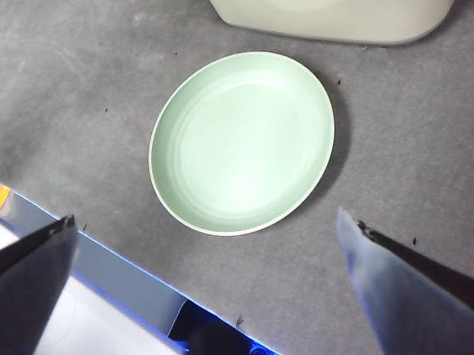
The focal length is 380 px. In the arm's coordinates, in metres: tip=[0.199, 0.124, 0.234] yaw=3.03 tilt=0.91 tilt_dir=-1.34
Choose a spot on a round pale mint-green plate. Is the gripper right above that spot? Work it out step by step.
Round pale mint-green plate: pixel (180, 107)
Going straight down, the gripper lands at: (315, 296)
Error right in the picture: about -0.122 m
Error up in the picture: about 0.202 m
Picture right, in the arm's axes = (cos(yaw), sin(yaw)) = (cos(3.03), sin(3.03)) = (-0.994, 0.111)
Picture up, in the arm's axes = (-sin(yaw), cos(yaw)) = (-0.111, -0.994)
Move = error right * picture right + error up * picture up = -0.122 * (-0.994, 0.111) + 0.202 * (-0.111, -0.994) = (0.099, -0.214) m
Target = tip + move = (0.199, 0.124) + (0.099, -0.214) = (0.298, -0.090) m
Length of the move = sqrt(0.099^2 + (-0.214)^2) = 0.236 m
Lined up (within 0.02 m)? 0.236 >= 0.02, so no
